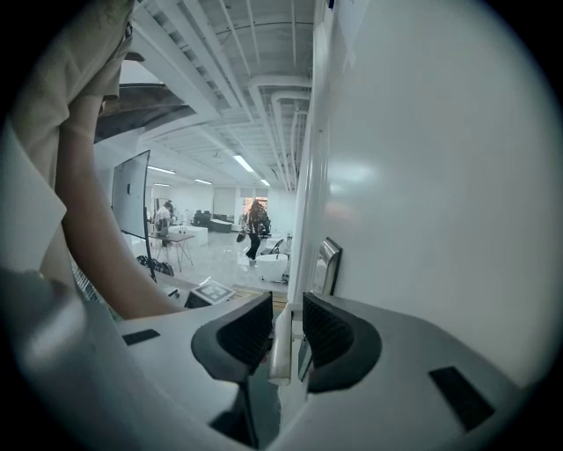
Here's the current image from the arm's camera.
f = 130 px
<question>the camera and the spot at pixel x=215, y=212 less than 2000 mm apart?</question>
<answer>No.</answer>
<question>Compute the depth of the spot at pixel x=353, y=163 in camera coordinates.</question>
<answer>14 cm.</answer>
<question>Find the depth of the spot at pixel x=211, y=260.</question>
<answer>326 cm.</answer>
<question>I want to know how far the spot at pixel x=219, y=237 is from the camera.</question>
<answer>461 cm.</answer>
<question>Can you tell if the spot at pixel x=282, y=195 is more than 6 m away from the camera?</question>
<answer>No.</answer>
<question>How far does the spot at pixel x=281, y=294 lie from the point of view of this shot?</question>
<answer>222 cm.</answer>
